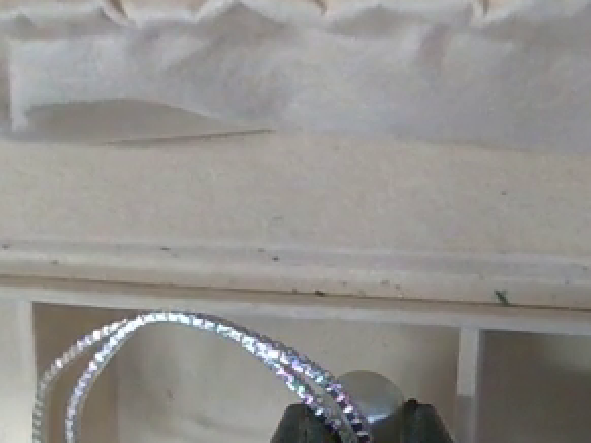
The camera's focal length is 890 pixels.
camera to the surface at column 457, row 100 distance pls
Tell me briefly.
Roughly 3.5 inches from the viewpoint.

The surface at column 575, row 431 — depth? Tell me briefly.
Approximately 6.7 inches.

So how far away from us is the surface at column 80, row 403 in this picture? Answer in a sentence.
Its depth is about 6.8 inches.

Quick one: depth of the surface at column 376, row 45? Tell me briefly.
Roughly 3.1 inches from the viewpoint.

